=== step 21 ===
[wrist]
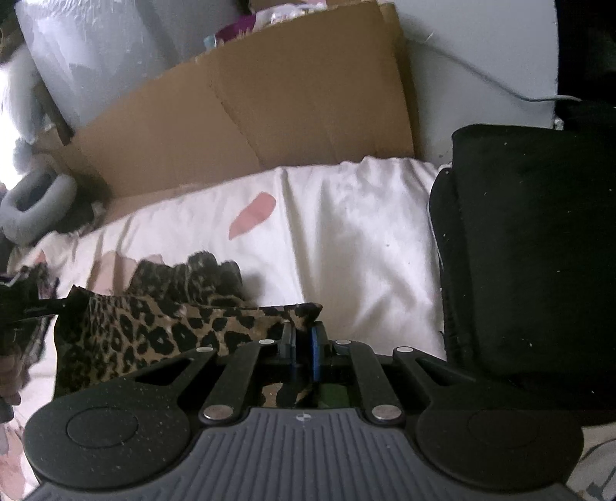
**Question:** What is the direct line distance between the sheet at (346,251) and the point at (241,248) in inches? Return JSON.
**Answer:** {"estimate_in": 4.6}

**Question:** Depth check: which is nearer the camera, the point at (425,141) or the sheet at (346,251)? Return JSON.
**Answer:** {"estimate": "sheet at (346,251)"}

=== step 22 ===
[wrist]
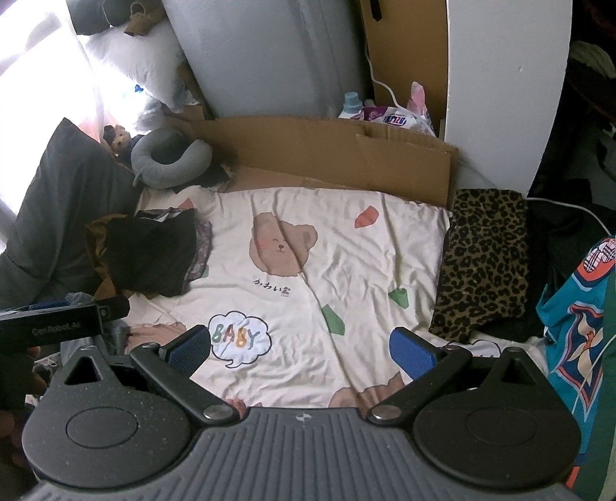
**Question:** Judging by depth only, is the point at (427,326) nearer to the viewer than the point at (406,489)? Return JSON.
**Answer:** {"estimate": false}

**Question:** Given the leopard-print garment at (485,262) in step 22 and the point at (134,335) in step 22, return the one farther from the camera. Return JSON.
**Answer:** {"estimate": "point at (134,335) in step 22"}

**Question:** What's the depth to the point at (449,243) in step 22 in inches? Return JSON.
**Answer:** {"estimate_in": 22.8}

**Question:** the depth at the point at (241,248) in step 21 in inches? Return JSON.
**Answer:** {"estimate_in": 12.1}

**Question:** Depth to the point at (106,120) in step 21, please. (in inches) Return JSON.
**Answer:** {"estimate_in": 16.4}

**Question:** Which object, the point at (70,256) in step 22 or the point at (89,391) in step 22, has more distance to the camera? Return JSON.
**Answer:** {"estimate": "point at (70,256) in step 22"}

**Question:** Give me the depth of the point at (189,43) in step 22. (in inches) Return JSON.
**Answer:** {"estimate_in": 25.0}

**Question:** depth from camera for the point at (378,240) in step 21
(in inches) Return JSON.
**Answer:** {"estimate_in": 10.1}

